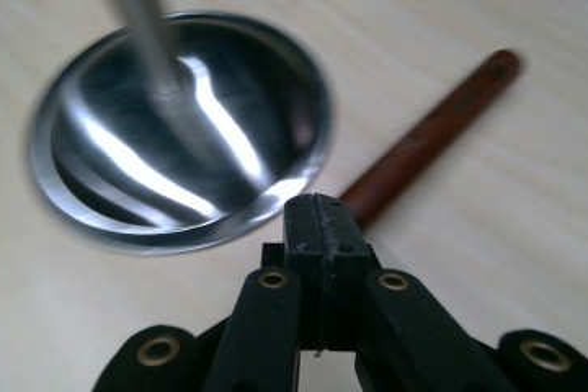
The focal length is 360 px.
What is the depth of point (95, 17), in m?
0.212
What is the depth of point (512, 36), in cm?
19.8
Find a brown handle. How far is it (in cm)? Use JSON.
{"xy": [389, 175], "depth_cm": 14.9}
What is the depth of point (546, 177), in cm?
15.7
